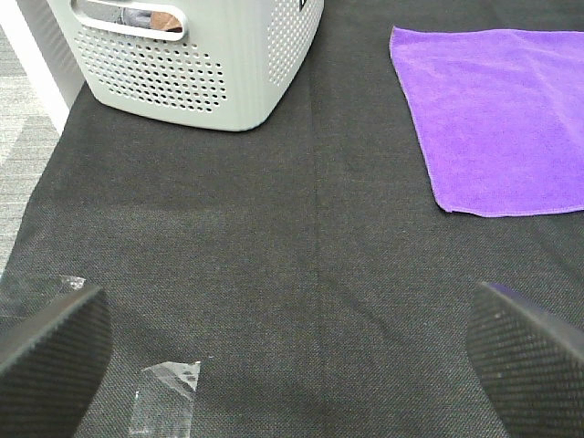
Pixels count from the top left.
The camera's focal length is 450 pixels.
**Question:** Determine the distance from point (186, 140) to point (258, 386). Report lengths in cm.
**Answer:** 26.0 cm

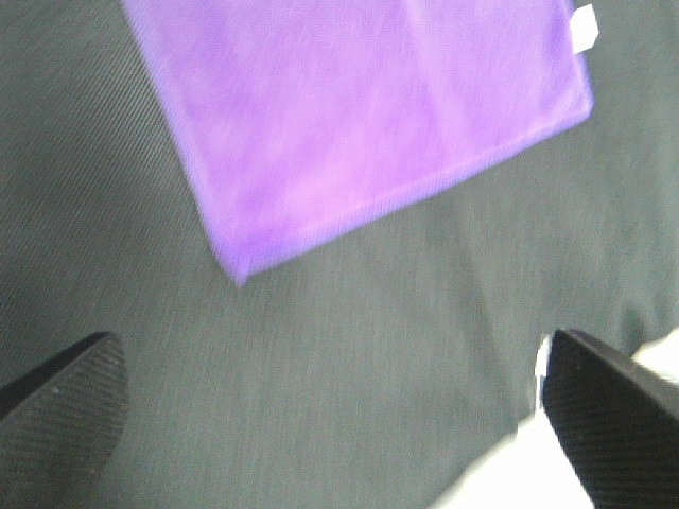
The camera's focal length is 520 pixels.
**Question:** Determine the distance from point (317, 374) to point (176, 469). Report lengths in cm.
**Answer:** 7.4 cm

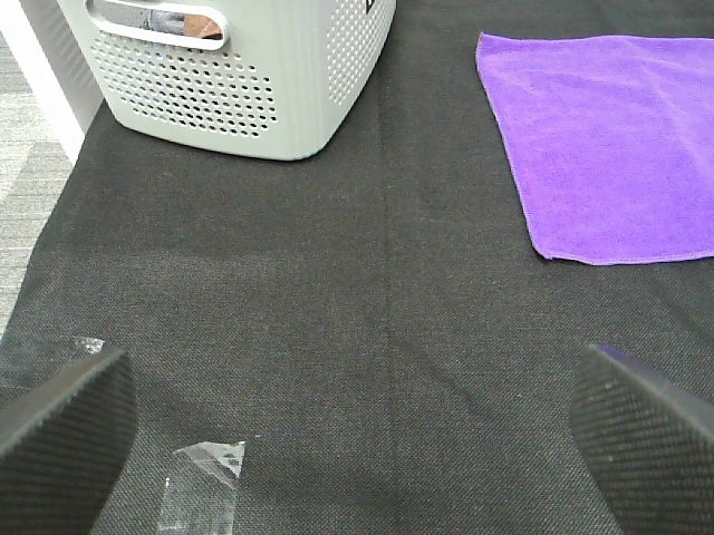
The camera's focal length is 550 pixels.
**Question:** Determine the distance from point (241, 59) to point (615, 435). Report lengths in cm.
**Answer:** 34.6 cm

